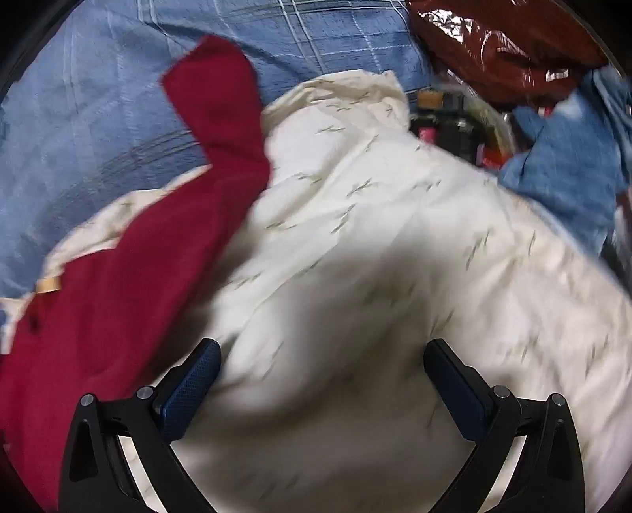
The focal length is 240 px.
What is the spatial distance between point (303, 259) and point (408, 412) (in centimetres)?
10.2

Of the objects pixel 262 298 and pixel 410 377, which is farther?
pixel 262 298

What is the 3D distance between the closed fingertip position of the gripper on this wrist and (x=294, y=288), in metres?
0.031

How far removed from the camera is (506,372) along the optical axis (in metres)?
0.102

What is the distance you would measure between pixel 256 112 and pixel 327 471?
0.255 meters

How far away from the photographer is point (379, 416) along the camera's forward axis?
0.093 meters

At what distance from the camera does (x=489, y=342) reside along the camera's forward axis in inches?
4.36

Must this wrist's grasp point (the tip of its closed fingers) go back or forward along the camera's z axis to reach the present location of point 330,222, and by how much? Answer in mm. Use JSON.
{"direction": "forward", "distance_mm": 31}

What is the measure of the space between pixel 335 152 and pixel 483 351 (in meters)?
0.176

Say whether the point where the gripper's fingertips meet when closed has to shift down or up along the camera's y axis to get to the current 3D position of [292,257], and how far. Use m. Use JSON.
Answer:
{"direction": "up", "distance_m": 0.044}

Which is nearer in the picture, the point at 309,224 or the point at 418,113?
the point at 309,224

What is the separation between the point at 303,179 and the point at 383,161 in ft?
0.211

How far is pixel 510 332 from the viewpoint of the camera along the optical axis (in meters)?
0.112

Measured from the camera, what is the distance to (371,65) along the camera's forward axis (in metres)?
0.191

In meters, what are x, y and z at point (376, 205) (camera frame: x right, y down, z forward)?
(0.038, -0.045, 0.159)

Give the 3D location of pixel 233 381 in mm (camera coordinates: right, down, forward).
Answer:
(-42, 54, 104)

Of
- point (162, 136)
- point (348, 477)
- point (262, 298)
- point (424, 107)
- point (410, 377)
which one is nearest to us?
point (348, 477)

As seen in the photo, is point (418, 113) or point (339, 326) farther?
point (418, 113)

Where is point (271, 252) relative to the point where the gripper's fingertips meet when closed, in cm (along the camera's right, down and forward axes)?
(-3.2, -4.8, 2.6)

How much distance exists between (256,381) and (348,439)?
0.050 metres

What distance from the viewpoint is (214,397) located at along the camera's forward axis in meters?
0.096

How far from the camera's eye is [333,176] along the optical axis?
0.176 meters

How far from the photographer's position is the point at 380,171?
0.170 metres

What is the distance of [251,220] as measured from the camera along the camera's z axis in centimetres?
16.1

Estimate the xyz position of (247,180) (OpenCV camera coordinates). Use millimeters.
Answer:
(-56, -69, 173)

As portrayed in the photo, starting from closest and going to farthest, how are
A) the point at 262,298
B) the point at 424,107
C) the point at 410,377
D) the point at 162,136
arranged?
1. the point at 410,377
2. the point at 262,298
3. the point at 162,136
4. the point at 424,107

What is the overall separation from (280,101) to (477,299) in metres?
0.220
